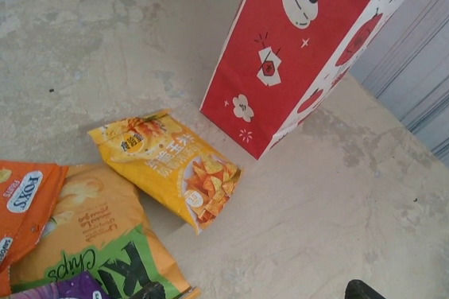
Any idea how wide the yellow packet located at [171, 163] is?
0.145 m.
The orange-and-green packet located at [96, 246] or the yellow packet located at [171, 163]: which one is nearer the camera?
The orange-and-green packet.
